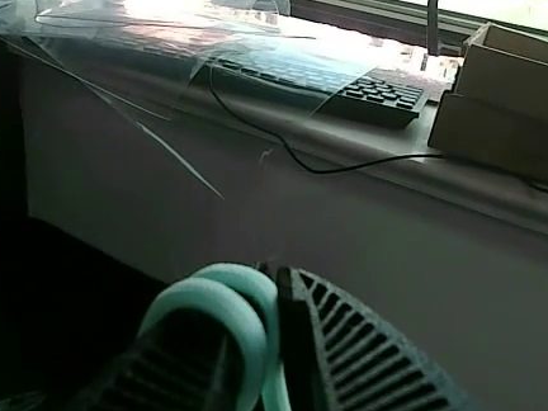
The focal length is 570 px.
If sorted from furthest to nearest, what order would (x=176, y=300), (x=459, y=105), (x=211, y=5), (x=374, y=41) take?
1. (x=374, y=41)
2. (x=211, y=5)
3. (x=459, y=105)
4. (x=176, y=300)

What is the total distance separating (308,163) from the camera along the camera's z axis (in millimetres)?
497

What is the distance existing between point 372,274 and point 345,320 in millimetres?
410

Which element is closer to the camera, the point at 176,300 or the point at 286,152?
the point at 176,300

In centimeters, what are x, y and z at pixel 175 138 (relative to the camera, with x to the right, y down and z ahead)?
(-9.6, -6.6, 57.0)

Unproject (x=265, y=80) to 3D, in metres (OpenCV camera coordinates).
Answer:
(-0.007, -0.112, 0.512)

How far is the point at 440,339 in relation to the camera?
502 millimetres

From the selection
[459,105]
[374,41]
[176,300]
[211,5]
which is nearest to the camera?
[176,300]

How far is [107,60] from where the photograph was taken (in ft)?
1.76

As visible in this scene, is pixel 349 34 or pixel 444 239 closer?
pixel 444 239

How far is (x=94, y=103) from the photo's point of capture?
2.043 ft

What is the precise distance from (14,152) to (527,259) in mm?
609

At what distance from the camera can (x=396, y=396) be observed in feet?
0.30

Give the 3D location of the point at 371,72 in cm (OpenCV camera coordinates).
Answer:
(10.6, -14.5, 61.4)

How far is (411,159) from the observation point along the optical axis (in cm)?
45.0

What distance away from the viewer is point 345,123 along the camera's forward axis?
0.50 meters

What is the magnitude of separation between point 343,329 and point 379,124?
0.42m

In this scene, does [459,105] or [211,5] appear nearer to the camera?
[459,105]

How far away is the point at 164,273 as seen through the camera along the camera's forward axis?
65.3cm

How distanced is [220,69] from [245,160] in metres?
0.09

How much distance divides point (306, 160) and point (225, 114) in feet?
0.28

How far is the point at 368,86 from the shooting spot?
1.851 ft

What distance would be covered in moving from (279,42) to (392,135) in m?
0.20
